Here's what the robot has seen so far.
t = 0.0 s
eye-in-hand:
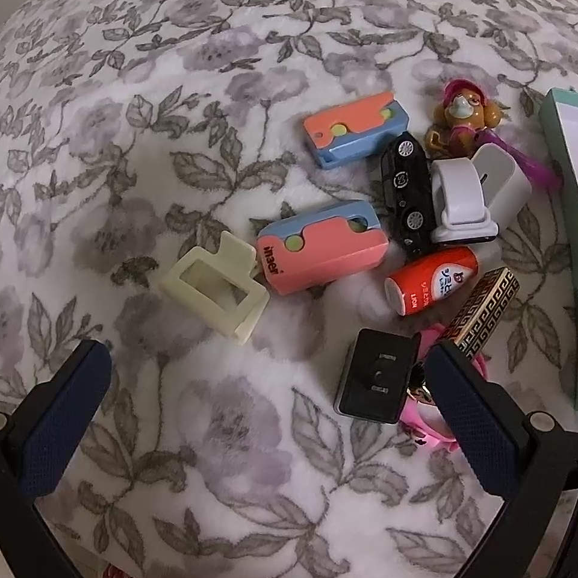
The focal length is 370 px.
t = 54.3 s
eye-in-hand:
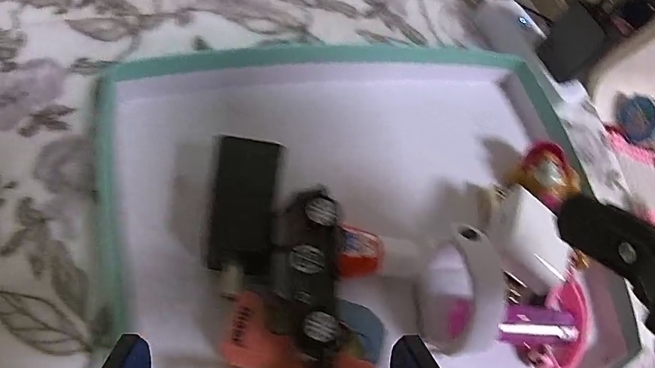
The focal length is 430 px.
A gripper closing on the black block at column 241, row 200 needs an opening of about 2.7 cm.
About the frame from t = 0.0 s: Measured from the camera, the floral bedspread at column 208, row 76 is 29.3 cm away.
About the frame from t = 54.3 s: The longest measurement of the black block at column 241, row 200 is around 5.4 cm.
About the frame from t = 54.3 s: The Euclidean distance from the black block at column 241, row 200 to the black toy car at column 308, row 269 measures 4.2 cm.
